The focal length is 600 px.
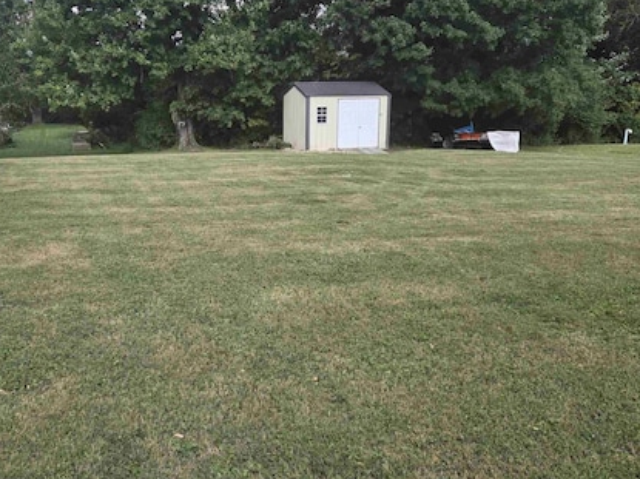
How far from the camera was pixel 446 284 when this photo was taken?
4.27m

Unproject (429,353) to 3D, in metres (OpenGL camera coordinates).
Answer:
(0.56, -0.59, -3.18)

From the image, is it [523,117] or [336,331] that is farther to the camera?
[523,117]

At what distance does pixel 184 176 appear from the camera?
10002 millimetres

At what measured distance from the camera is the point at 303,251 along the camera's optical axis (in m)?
5.06

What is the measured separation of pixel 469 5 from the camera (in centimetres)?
2010

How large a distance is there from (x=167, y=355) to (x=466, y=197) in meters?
5.64

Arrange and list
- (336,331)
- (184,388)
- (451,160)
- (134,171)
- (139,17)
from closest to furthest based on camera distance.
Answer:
(184,388) → (336,331) → (134,171) → (451,160) → (139,17)

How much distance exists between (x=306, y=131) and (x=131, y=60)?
254 inches

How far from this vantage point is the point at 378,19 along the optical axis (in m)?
19.7

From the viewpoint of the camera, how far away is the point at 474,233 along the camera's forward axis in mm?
5825

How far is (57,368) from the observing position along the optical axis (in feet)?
9.48

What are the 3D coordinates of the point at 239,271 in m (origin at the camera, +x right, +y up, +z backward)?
(-0.60, -0.24, -4.46)

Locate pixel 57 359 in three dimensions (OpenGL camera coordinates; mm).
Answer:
(-1330, -608, -2987)

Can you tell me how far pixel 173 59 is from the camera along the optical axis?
19.3 metres

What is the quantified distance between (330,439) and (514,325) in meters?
1.59

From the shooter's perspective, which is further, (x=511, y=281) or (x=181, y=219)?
(x=181, y=219)

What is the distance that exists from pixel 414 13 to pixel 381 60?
6.09 ft

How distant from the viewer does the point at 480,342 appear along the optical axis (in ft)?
10.9

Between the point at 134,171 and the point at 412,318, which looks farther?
the point at 134,171

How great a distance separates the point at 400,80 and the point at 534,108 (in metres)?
5.23

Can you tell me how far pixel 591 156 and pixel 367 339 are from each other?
15284mm

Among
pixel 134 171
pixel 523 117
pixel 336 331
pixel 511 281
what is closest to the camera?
pixel 336 331
